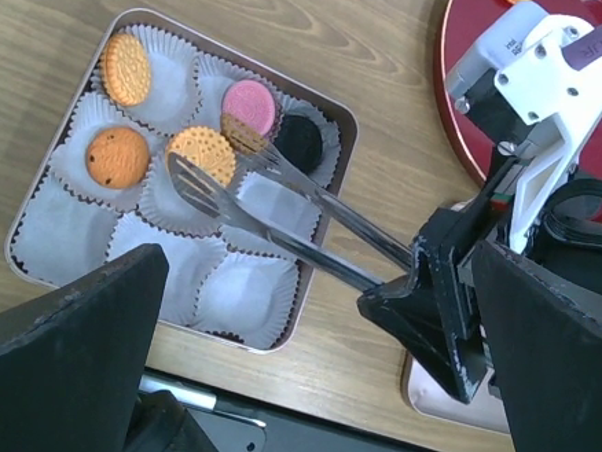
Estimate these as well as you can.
Operator: For the spot at pixel [177, 202] and the spot at pixel [363, 374], which is farther from the camera?
Robot: The spot at pixel [363, 374].
Operator: Find the depth of the spot at pixel [573, 379]. Round it.
Robot: Around 9 cm.
Operator: The spot at pixel [516, 340] and the spot at pixel [179, 224]: how much farther off is the second one? Round it.
Robot: Around 24 cm.
Operator: Along the viewing direction, how far away is the spot at pixel [76, 239]? Round it.
Robot: Around 35 cm.
Operator: Report the depth value at the spot at pixel [164, 194]. Round it.
Robot: Around 36 cm.
